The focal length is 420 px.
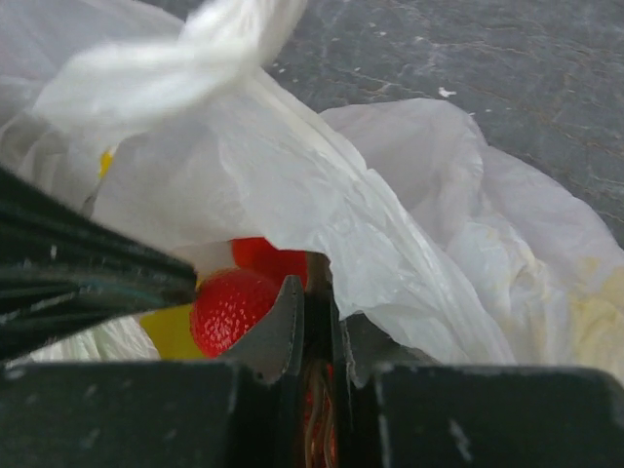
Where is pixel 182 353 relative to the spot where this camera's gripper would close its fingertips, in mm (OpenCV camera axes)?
(-58, 33, 30)

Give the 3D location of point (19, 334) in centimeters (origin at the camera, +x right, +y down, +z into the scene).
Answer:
(-9.1, 3.2, 13.3)

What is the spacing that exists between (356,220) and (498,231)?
0.12 metres

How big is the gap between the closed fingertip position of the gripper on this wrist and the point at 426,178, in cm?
12.1

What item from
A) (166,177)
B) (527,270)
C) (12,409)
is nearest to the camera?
(12,409)

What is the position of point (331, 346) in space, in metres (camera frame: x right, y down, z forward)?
(0.004, 0.023, 0.086)

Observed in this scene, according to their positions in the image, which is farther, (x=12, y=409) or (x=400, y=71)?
(x=400, y=71)

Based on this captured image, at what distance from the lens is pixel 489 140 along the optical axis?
27.1cm

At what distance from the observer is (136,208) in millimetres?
150

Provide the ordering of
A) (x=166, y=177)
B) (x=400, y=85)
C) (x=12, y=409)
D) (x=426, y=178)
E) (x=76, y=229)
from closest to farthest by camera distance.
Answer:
(x=12, y=409) < (x=76, y=229) < (x=166, y=177) < (x=426, y=178) < (x=400, y=85)

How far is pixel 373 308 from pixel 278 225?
39 millimetres

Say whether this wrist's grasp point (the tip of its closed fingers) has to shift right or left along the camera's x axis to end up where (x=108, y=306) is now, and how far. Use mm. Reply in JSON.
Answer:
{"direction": "left", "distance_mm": 69}

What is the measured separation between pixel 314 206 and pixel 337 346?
55 millimetres

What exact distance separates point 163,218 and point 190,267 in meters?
0.02

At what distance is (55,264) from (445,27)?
28.7 cm

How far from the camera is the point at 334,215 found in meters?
0.13

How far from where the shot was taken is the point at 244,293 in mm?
150

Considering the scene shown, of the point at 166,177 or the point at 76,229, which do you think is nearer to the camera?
the point at 76,229

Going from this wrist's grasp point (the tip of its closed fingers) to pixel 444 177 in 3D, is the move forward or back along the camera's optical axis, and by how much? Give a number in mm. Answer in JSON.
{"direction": "forward", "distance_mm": 88}

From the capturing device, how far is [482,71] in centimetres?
28.2

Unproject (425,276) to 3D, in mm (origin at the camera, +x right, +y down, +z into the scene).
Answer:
(34, 13, 123)

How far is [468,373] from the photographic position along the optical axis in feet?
0.11

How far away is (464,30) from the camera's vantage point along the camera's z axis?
290 millimetres

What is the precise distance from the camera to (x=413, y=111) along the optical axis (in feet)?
0.87

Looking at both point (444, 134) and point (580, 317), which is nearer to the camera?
point (580, 317)

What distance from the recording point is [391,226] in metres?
0.12

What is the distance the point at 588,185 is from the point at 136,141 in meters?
0.26
